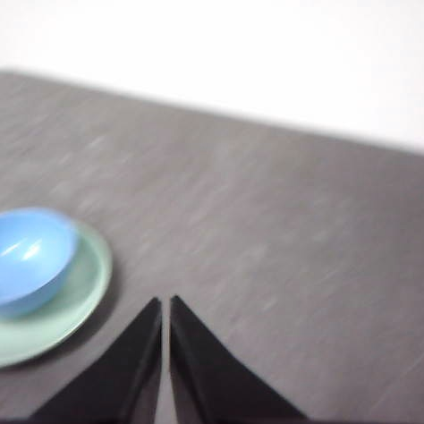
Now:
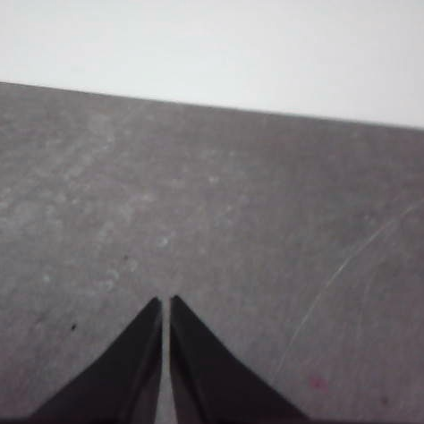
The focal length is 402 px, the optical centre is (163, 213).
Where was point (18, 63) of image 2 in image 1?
[155, 82]
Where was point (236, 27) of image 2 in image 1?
[369, 63]
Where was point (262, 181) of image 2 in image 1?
[368, 243]
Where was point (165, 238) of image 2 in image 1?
[268, 302]
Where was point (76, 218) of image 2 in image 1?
[198, 270]
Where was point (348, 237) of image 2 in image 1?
out of view
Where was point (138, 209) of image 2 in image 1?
[248, 266]
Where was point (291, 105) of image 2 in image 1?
[419, 141]
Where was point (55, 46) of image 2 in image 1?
[188, 70]
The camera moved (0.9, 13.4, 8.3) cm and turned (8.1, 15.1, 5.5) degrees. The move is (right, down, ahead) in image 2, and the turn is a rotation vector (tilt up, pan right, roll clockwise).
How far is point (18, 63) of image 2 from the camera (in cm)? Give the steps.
Same point in image 1: (155, 82)
Lens distortion: small
With the camera's turn undone = (155, 82) rotated by (-8.1, -15.1, -5.5) degrees = (38, 145)
Parallax in y = 145 - 63 = 82 px
Pixels from centre = 145 - 213 = -68 px
Depth = (focal length * move down - pixels from centre * move ahead) / parallax = (402 * 13.4 - (-68) * 8.3) / 82 = (5386.8 - (-564.4)) / 82 = 5951.2 / 82 = 72.6 cm
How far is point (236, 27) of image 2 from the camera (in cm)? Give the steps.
Same point in image 1: (369, 63)
Lens distortion: small
With the camera's turn undone = (369, 63) rotated by (-8.1, -15.1, -5.5) degrees = (233, 123)
Parallax in y = 123 - 27 = 96 px
Pixels from centre = 123 - 213 = -90 px
Depth = (focal length * move down - pixels from centre * move ahead) / parallax = (402 * 13.4 - (-90) * 8.3) / 96 = (5386.8 - (-747)) / 96 = 6133.8 / 96 = 63.9 cm
